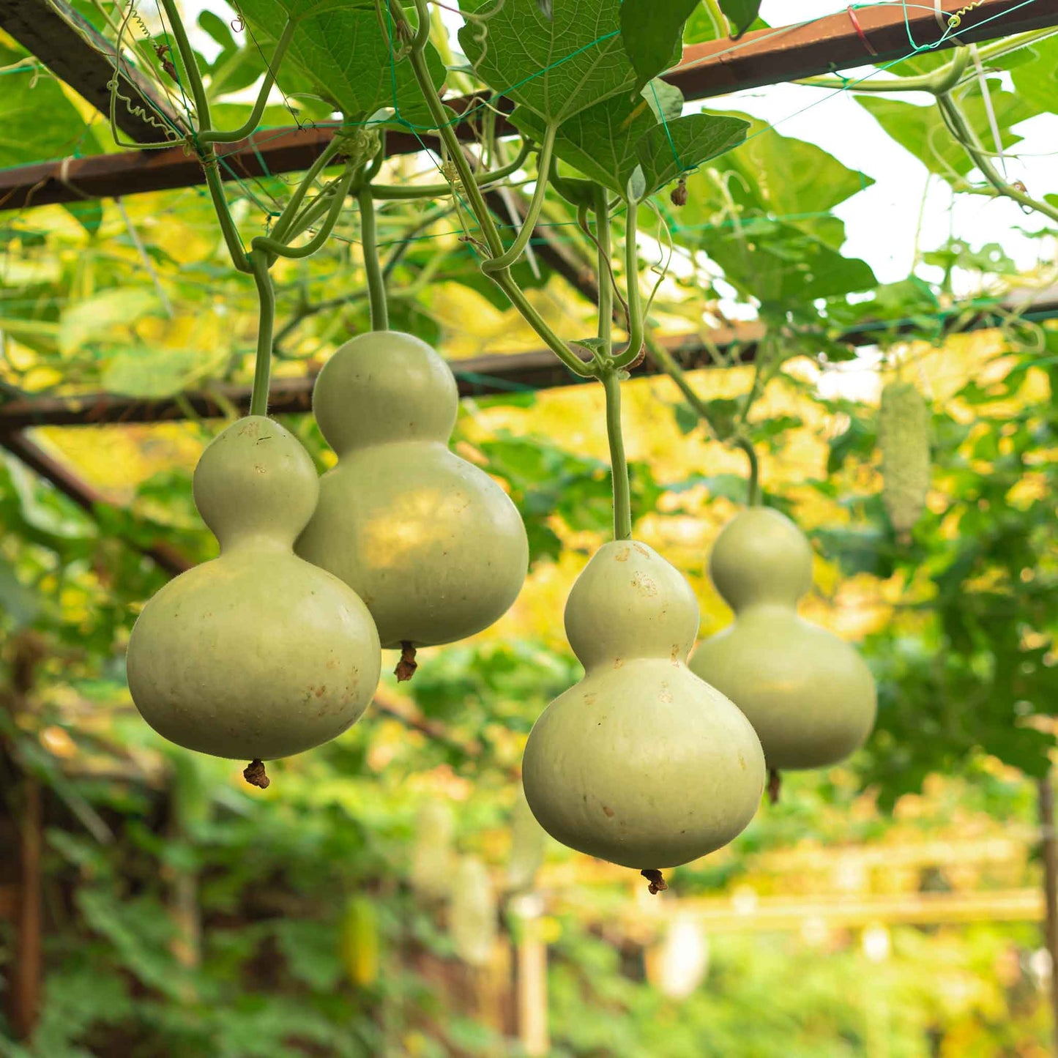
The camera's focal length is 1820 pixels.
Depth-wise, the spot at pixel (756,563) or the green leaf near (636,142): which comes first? The green leaf near (636,142), it seems.
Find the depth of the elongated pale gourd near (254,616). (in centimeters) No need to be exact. It's 102 centimeters away.
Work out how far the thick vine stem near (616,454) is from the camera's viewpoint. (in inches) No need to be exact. 43 inches from the camera.
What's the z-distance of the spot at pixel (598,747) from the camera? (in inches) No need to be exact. The spot at pixel (598,747) sits about 41 inches away.
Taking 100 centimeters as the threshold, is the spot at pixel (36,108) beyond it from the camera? yes
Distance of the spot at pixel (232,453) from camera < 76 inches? yes
